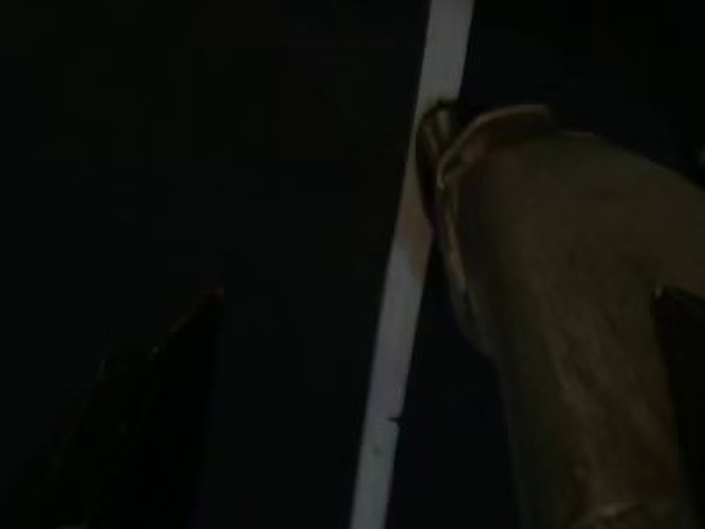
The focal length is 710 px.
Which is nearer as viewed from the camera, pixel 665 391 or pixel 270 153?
pixel 665 391

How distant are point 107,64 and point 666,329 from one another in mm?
495

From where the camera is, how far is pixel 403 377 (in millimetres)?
625

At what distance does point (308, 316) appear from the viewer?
59.3 centimetres

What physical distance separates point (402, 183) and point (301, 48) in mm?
130

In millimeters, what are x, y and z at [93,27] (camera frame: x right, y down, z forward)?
(-184, -169, 510)

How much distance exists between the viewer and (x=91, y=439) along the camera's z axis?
0.077 metres

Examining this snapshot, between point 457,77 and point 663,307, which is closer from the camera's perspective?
point 663,307

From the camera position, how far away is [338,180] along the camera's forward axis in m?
0.558

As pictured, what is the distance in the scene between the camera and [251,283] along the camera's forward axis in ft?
1.901

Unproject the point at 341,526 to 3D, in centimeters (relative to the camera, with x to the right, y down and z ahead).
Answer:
(-0.9, 24.3, 66.4)

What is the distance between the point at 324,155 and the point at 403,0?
0.425 feet

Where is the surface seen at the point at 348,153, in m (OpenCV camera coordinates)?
(-0.002, -0.086, 0.552)

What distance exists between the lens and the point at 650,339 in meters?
0.115

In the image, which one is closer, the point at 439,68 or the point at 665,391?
the point at 665,391

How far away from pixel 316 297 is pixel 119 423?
0.510 meters

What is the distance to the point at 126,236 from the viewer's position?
0.558 metres

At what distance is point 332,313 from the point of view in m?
0.594

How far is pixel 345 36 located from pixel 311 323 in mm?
232

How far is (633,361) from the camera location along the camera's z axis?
112 mm
